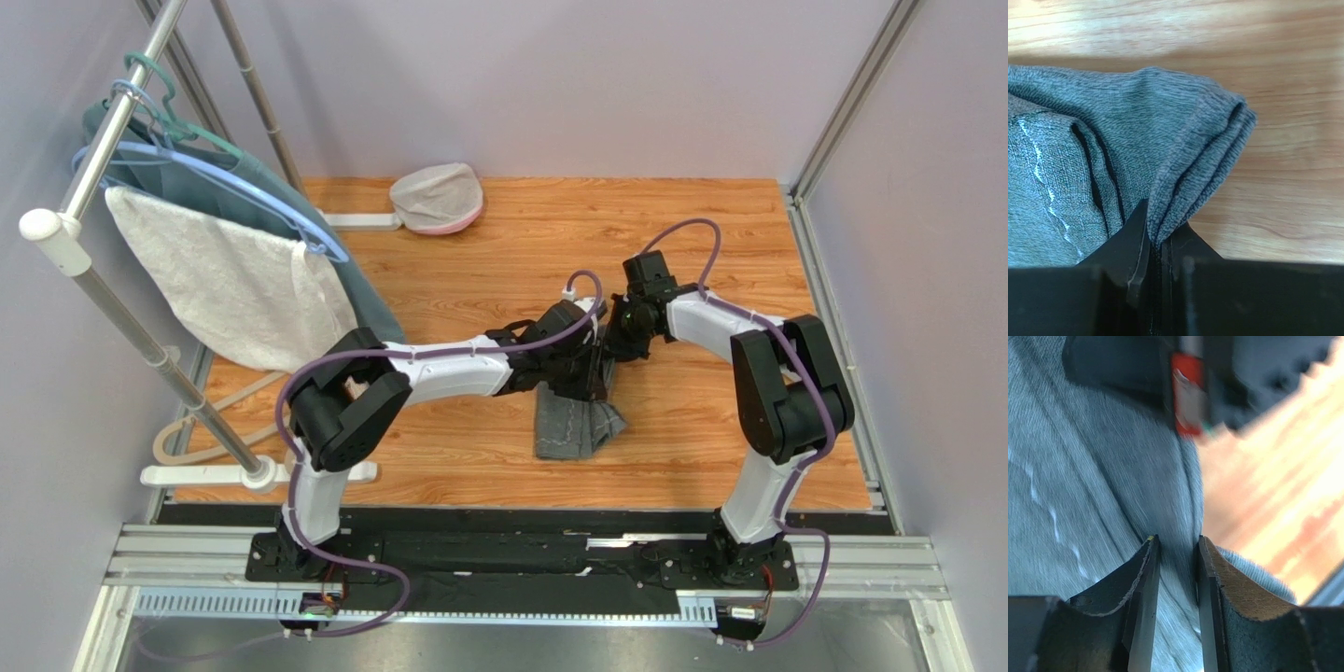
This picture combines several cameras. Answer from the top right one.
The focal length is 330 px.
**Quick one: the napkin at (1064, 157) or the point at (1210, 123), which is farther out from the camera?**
Between the napkin at (1064, 157) and the point at (1210, 123), the one that lies farther from the camera is the napkin at (1064, 157).

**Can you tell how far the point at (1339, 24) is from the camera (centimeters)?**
Seen from the camera, the point at (1339, 24) lies at a depth of 9.6 centimeters.

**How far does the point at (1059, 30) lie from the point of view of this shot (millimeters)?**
Along the camera's viewing axis, the point at (1059, 30) is 124 millimeters out.

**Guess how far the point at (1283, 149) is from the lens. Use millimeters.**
The depth of the point at (1283, 149) is 120 millimeters.

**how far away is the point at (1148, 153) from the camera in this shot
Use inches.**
In this image, the depth of the point at (1148, 153) is roughly 5.3 inches.

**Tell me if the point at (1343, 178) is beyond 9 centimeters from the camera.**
yes

